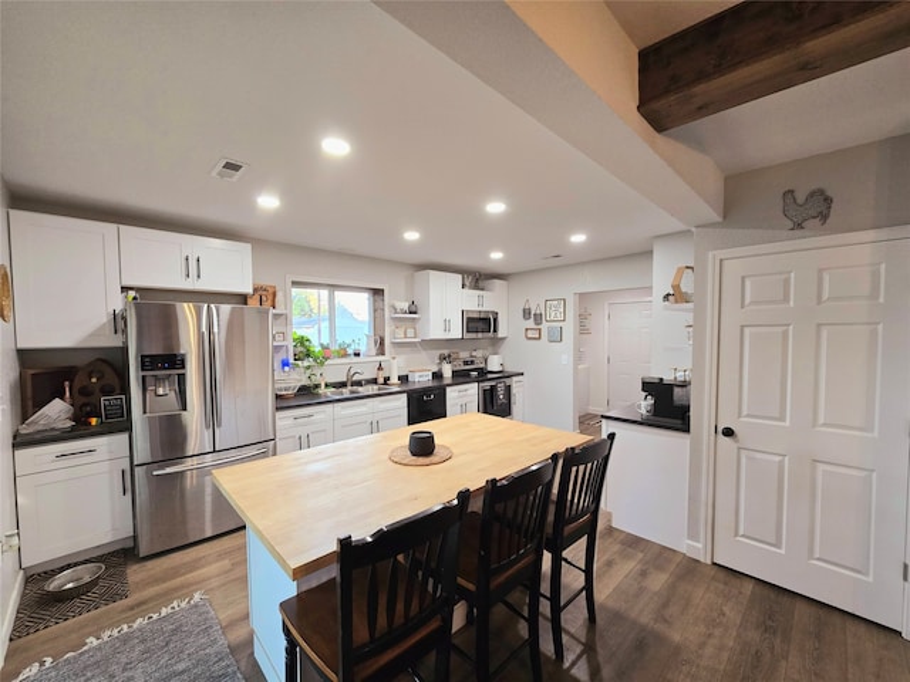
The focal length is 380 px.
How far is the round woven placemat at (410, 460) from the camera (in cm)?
191.0
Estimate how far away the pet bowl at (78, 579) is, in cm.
222.5
